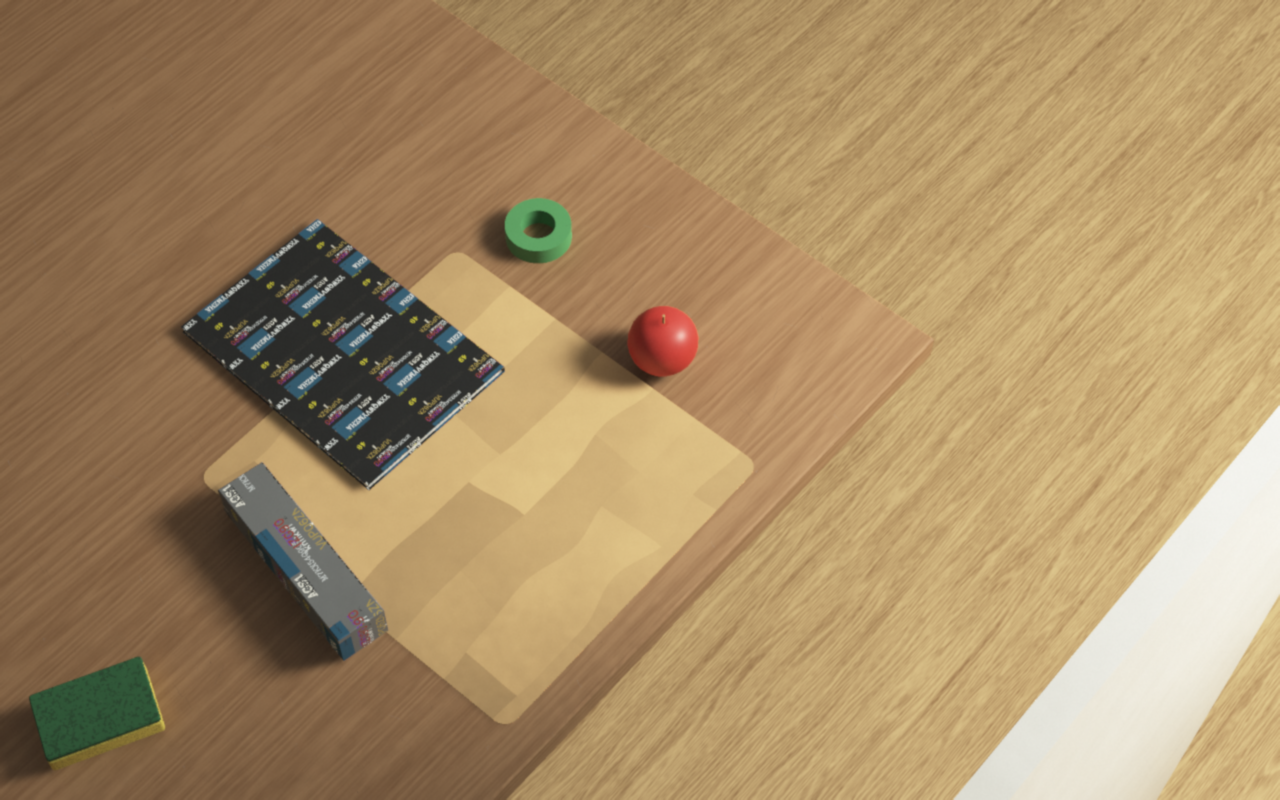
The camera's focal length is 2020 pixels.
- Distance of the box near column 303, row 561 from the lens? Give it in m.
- 1.63 m
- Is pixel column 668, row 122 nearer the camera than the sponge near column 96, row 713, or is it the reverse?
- the sponge near column 96, row 713
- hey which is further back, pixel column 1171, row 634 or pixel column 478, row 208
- pixel column 478, row 208
